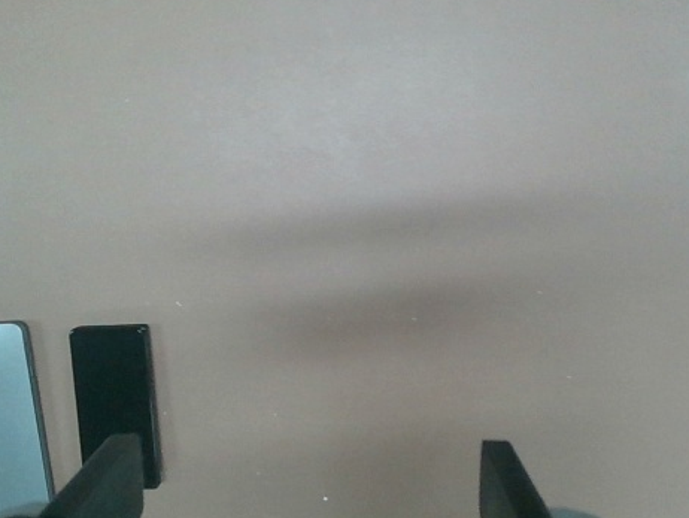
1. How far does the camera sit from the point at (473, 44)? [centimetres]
It's 48.6 centimetres away.
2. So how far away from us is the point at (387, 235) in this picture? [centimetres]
It's 51.6 centimetres away.
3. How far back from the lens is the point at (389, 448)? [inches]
Approximately 21.7 inches.
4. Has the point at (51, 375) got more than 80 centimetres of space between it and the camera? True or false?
false
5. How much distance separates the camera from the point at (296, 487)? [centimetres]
It's 56.0 centimetres away.
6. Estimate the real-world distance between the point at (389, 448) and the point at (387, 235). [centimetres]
That's roughly 20.4 centimetres.
